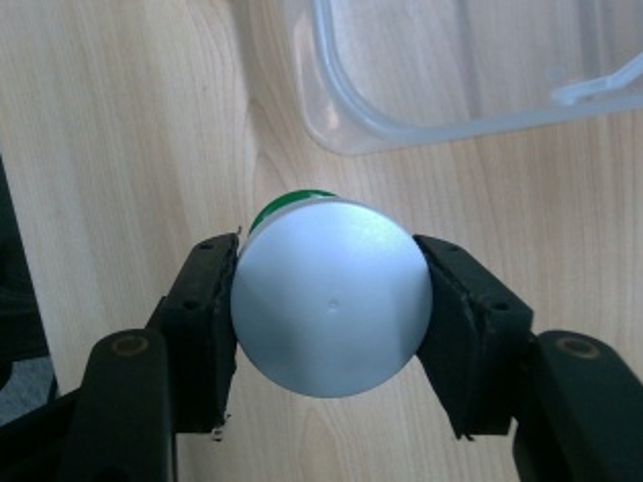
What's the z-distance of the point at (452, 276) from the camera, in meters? 0.086m.
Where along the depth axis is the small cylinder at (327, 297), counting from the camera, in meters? 0.087m.
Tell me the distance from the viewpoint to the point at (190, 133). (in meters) 0.231m.
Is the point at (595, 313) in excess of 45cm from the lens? No.
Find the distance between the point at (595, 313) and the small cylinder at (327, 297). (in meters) 0.256m.
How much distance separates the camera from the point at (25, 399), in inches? 31.8in.
